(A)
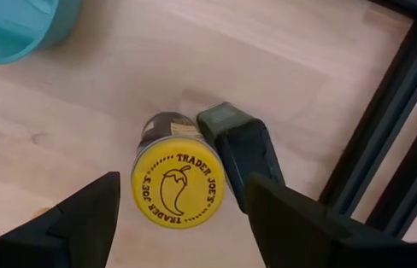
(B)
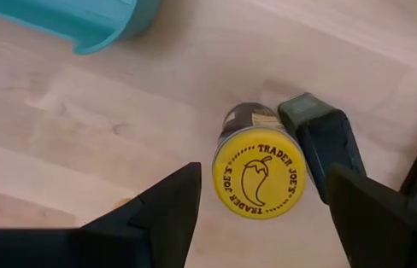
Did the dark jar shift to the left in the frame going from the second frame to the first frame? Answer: Yes.
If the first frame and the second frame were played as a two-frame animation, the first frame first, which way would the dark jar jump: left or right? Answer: Right.
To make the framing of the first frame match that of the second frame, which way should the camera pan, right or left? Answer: Left.
